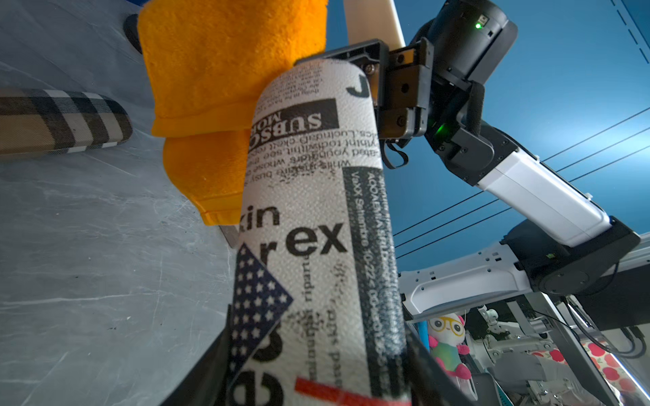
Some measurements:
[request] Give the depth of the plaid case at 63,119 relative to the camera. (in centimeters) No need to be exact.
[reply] 24 cm or so.
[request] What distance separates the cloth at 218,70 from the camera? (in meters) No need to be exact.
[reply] It's roughly 0.14 m from the lens.
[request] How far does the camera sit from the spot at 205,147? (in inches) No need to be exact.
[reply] Around 6 in.
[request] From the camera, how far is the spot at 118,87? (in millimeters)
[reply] 350 mm from the camera.
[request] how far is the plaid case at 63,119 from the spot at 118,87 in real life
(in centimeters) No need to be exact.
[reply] Estimated: 14 cm.
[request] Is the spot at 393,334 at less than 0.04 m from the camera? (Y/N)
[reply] N
